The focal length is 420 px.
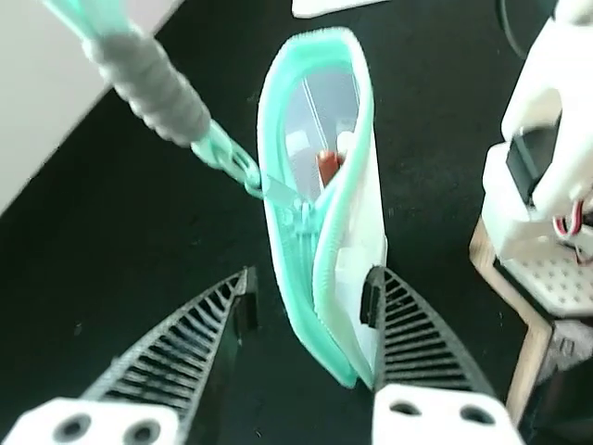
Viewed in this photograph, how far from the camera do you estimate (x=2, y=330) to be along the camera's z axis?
18.38 inches

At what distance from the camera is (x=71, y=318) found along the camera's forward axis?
1.571ft

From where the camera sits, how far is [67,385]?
0.451 meters

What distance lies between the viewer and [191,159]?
573mm

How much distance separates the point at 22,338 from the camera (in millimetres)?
462

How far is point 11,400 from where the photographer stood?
1.424ft

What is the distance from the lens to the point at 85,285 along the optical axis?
1.642 feet

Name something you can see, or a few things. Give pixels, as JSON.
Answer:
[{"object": "pouch", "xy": [352, 203]}]
